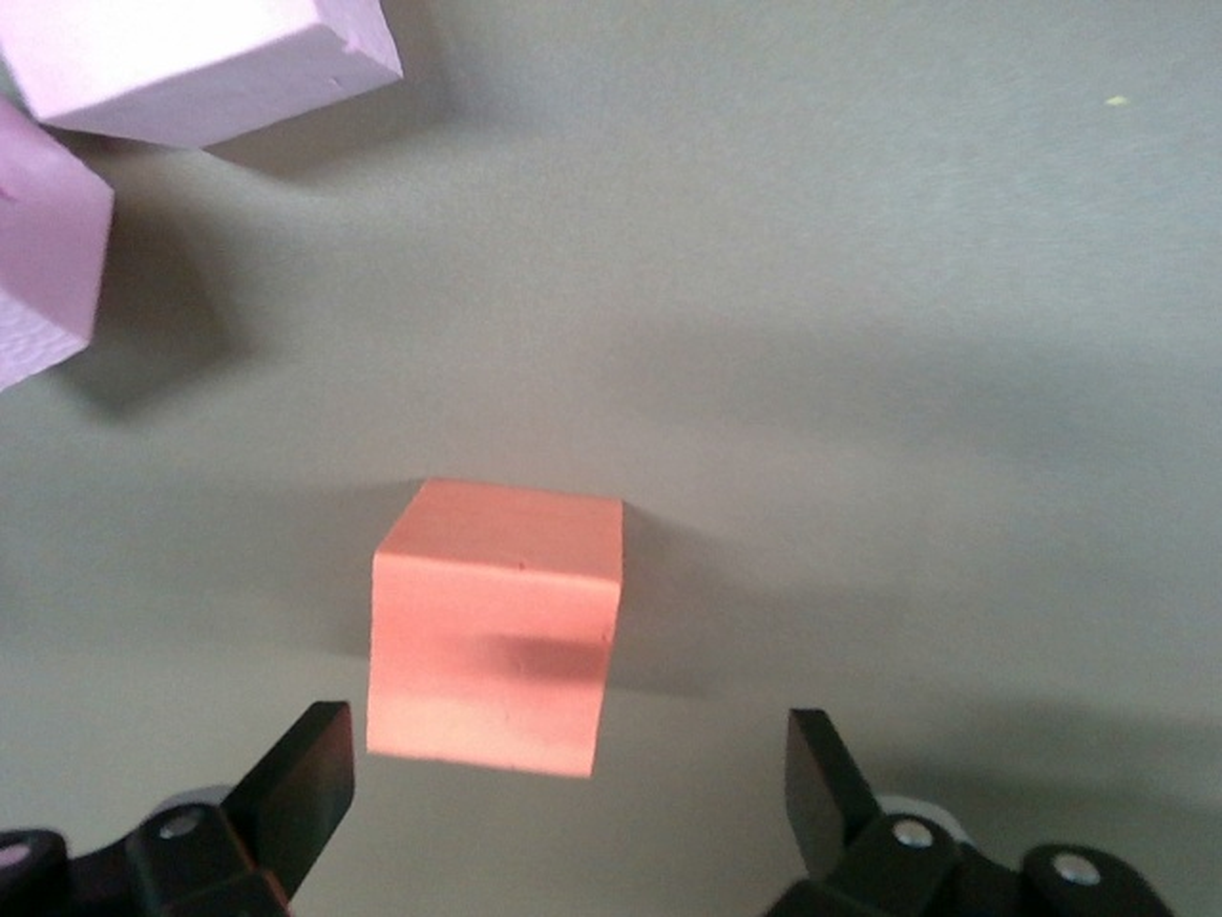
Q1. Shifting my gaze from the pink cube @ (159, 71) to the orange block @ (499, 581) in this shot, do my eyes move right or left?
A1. Right.

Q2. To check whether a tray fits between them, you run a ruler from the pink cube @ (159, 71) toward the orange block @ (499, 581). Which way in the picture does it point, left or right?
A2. Right.

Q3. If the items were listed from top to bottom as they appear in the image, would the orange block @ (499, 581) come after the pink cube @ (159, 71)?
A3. Yes.

